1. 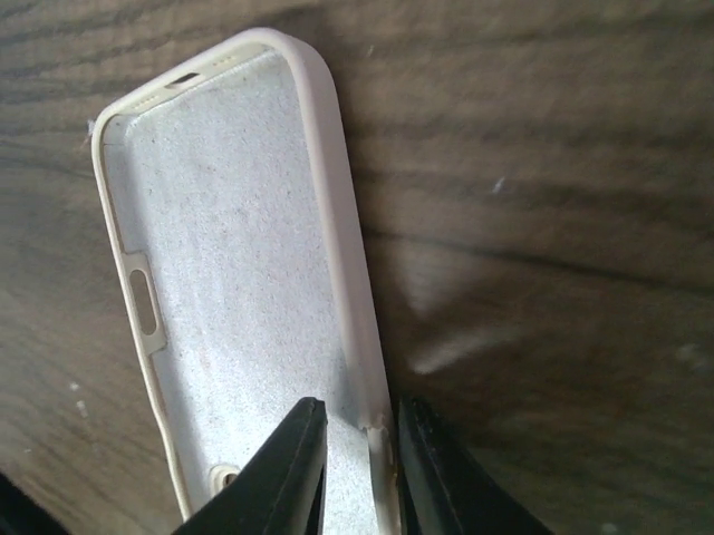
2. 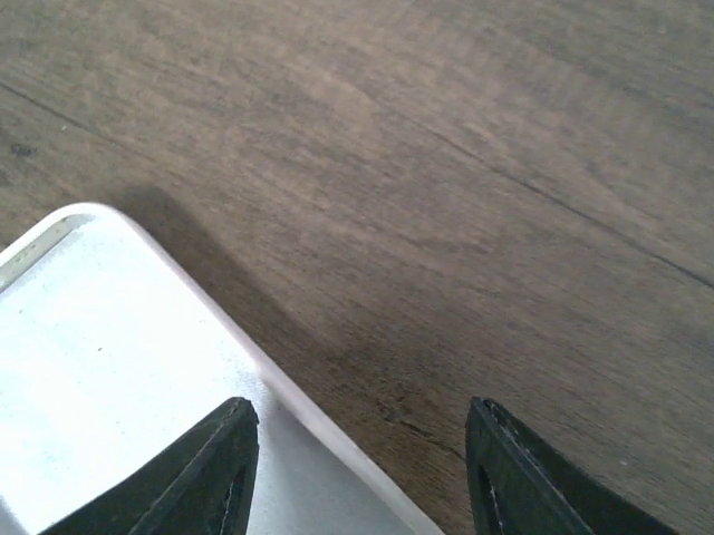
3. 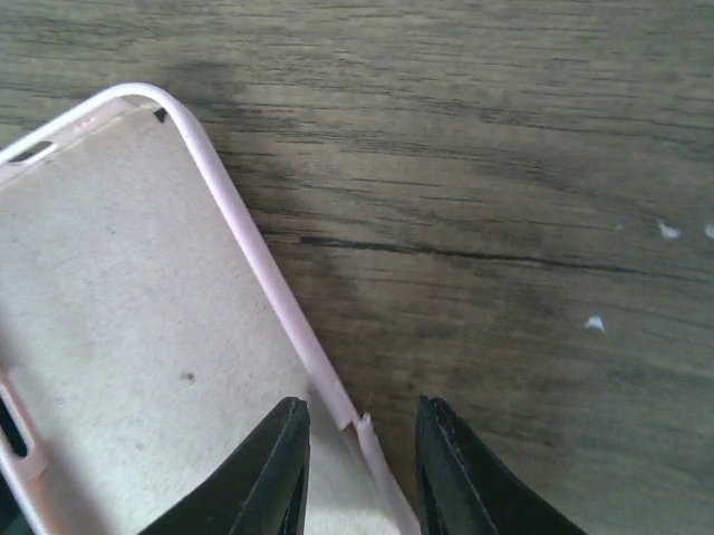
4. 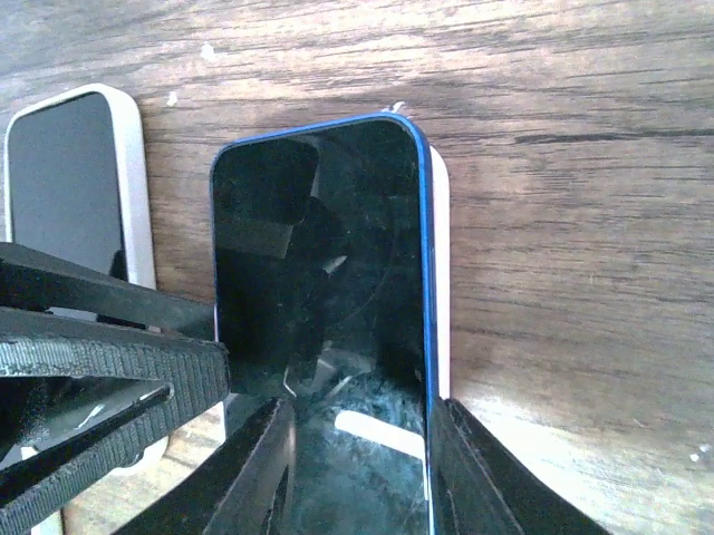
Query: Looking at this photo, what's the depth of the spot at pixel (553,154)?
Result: 4 in
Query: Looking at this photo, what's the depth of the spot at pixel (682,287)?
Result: 4 in
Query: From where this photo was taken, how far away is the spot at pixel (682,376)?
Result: 4 in
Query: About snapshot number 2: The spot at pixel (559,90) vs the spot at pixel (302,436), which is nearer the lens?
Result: the spot at pixel (302,436)
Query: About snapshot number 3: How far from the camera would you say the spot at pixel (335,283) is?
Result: 4 in
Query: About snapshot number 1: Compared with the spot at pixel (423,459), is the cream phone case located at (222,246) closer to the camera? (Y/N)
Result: N
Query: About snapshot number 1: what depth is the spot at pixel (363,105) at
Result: 3 in
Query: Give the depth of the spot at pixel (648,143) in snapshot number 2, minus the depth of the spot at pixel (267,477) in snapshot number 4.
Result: 2 in
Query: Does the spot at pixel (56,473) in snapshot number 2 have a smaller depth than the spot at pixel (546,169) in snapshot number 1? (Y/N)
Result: N
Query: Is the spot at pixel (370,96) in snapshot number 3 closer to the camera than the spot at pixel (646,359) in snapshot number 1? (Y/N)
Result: N
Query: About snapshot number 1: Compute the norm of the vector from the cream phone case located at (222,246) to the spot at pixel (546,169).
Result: 3 in
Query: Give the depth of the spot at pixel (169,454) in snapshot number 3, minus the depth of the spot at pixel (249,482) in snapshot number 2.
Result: 1 in
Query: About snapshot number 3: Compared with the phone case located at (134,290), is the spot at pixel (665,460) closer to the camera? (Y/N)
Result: Y
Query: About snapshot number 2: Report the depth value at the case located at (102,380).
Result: 4 in
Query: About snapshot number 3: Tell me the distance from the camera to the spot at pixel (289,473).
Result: 3 in
